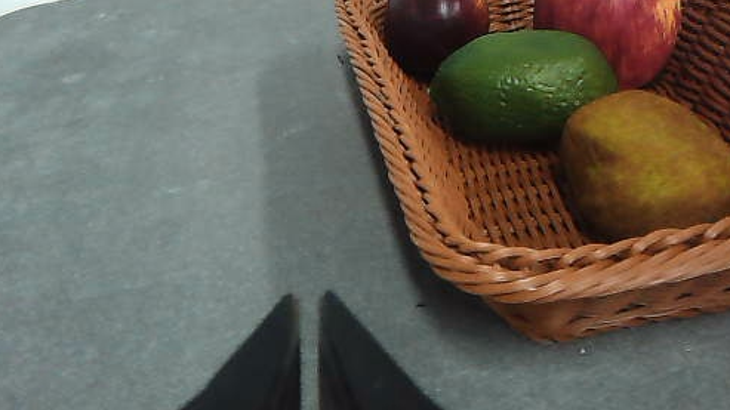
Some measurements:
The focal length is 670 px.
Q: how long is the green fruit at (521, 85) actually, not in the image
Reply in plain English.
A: Measured end to end, the green fruit at (521, 85) is approximately 87 millimetres.
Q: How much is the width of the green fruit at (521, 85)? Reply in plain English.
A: Side to side, the width of the green fruit at (521, 85) is about 56 millimetres.
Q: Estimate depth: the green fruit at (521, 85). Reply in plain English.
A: In camera coordinates, the green fruit at (521, 85) has a depth of 307 millimetres.
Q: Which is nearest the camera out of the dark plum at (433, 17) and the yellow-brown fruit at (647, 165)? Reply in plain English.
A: When the dark plum at (433, 17) and the yellow-brown fruit at (647, 165) are compared by distance to the camera, the closer is the yellow-brown fruit.
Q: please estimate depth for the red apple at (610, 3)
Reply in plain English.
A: In this image, the depth of the red apple at (610, 3) is roughly 326 millimetres.
